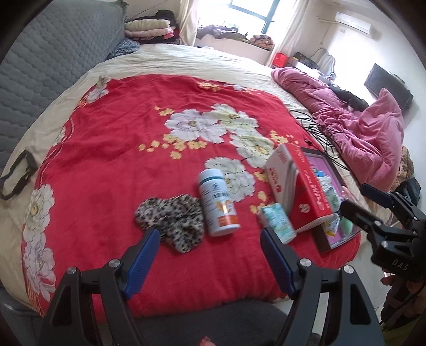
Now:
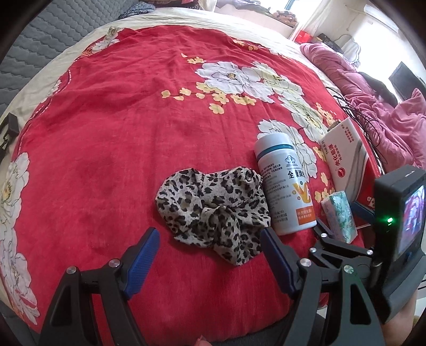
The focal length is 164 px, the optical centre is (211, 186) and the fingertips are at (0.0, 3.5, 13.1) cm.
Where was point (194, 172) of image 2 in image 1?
[156, 199]
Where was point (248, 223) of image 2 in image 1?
[186, 226]
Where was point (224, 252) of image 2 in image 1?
[171, 243]
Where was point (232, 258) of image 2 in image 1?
[176, 246]
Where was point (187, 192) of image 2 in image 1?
[152, 210]
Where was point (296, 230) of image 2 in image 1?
[217, 230]
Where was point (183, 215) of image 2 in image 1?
[148, 221]
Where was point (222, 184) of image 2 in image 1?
[171, 205]
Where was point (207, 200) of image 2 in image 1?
[162, 214]
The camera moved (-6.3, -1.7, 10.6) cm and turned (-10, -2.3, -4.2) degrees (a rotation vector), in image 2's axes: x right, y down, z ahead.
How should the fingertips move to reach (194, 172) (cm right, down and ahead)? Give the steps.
Match in image 1: (156, 199)
Lens distortion: too large to triangulate
Estimated depth ≈ 15.0 cm
Right of the camera = (x − centre x) × depth ÷ focal length = (194 − 211) × 15.0 ÷ 164 = -1.6 cm
Down from the camera = (y − centre y) × depth ÷ focal length = (172 − 186) × 15.0 ÷ 164 = -1.3 cm
Offset = (right, down, depth) − fingertips = (-1.6, -1.3, 15.0) − (0.0, 3.5, 13.1) = (-1.6, -4.8, 1.9) cm
Between the fingers? no
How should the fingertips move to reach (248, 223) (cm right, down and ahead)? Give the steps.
Match in image 1: (186, 226)
Lens distortion: small
Without the rotation = (186, 226) rotated by (10, 2.3, 4.2) degrees = (192, 195)
Shift in x = 192 − 248 = -56 px
Pixels from centre = 192 − 211 = -19 px
Depth = (focal length × move right − pixels from centre × move ahead) ÷ shift = (164 × (-6.3) − (-19) × 10.6) ÷ (-56) = (-1033.2 − (-201.4)) ÷ (-56) = -831.8 ÷ (-56) = 14.9 cm
Right of the camera ≈ 3.5 cm
Down from the camera ≈ 3.5 cm
Offset = (right, down, depth) − fingertips = (3.5, 3.5, 14.9) − (0.0, 3.5, 13.1) = (3.5, 0.0, 1.8) cm
Between the fingers? no
